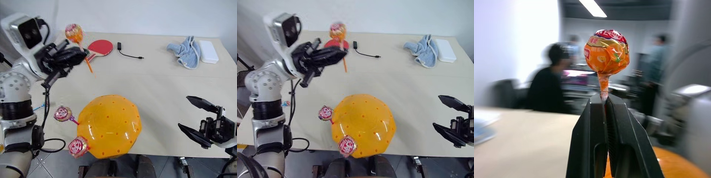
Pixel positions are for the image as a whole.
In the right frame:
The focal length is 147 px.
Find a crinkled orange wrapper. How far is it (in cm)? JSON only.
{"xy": [606, 51], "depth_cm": 9.1}
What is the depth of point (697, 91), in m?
0.301
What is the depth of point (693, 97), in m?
0.299
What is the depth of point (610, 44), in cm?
9.3
